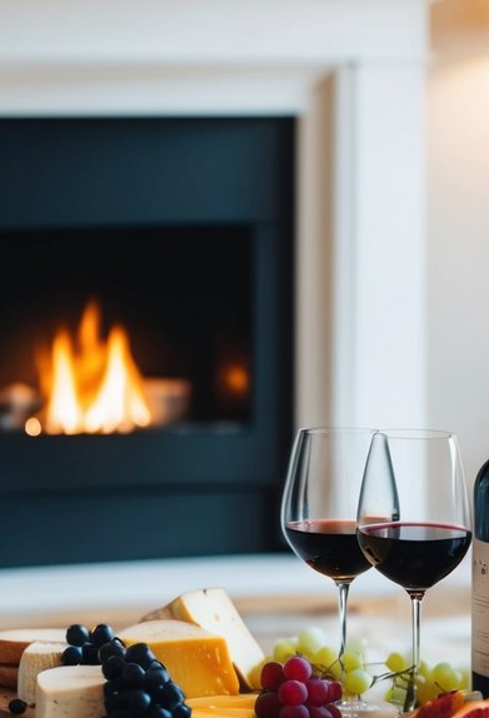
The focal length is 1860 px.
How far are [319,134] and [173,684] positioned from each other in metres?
2.68

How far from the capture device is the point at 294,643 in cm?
197

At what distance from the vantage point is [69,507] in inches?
167

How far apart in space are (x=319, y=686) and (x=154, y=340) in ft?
8.79

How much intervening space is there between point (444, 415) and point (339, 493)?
270 centimetres

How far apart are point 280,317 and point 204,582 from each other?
2.13 feet

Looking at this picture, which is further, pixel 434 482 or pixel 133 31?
pixel 133 31

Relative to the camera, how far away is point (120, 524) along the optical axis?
428 centimetres

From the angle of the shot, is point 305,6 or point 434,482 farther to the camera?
point 305,6

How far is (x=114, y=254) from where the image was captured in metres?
4.37

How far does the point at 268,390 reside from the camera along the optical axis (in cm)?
435

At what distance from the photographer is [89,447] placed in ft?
13.9

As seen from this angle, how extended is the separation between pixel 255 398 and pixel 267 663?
2499mm

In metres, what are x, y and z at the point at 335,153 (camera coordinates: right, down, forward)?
(0.21, -0.48, 4.28)

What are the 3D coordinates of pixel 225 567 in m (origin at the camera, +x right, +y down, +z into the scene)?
(-0.04, 0.47, 4.26)

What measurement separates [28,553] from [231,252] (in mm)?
847

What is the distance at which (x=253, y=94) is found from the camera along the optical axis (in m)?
4.22

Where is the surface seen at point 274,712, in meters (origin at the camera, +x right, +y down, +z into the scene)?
(0.03, 0.34, 1.80)

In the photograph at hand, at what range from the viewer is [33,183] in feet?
13.6

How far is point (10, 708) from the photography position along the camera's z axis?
1846 mm
